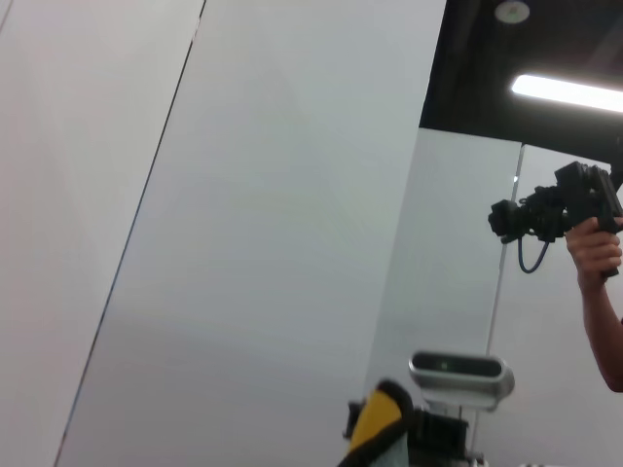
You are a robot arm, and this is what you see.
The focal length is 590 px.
The depth of the spot at (598, 75) is 4.12 m.
In the comparison between the spot at (462, 91) and the spot at (136, 327), the closer to the camera is the spot at (136, 327).
Seen from the camera, the spot at (616, 46) lies at a depth of 3.80 m.
